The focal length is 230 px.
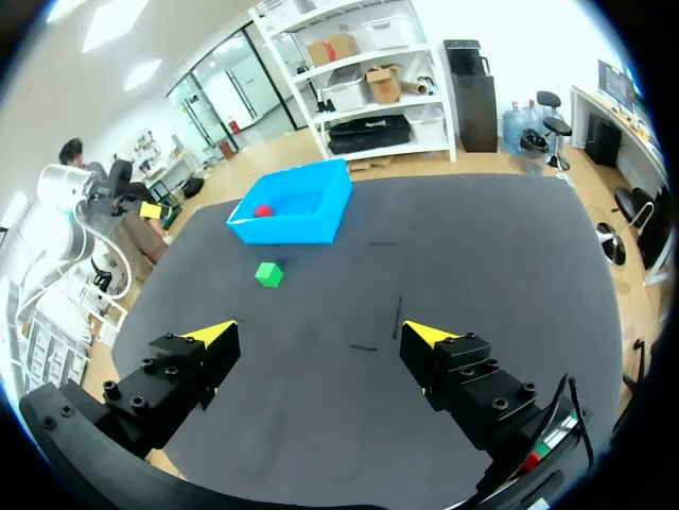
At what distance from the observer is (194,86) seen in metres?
2.828

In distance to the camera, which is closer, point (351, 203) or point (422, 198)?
point (422, 198)

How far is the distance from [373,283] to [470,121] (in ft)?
5.932

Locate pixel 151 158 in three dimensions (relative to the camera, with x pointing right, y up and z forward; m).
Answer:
(-3.151, 1.590, 2.862)

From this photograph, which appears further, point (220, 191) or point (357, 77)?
point (220, 191)

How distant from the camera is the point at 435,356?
0.073m

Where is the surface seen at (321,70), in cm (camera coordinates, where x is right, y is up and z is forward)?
(-3.9, 129.0, 126.4)

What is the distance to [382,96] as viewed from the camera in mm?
1275

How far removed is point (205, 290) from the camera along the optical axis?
0.439 m

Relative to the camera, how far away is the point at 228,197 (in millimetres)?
2516

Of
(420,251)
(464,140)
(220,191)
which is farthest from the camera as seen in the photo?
(220,191)

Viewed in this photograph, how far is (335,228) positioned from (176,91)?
4.912 meters

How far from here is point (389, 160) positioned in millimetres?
1768

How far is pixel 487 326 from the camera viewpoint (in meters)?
0.203

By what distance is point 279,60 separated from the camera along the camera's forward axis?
1.270 metres

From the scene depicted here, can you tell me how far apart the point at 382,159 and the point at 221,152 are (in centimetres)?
331.9

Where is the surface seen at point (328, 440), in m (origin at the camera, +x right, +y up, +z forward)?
(0.001, -0.219, 0.185)

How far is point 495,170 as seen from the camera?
4.183 feet

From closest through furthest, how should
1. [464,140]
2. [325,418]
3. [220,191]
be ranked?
1. [325,418]
2. [464,140]
3. [220,191]

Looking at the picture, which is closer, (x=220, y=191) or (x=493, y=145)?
(x=493, y=145)

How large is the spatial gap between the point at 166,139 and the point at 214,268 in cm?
426.3

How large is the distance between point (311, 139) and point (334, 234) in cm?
274.6

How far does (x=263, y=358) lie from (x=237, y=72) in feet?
13.794
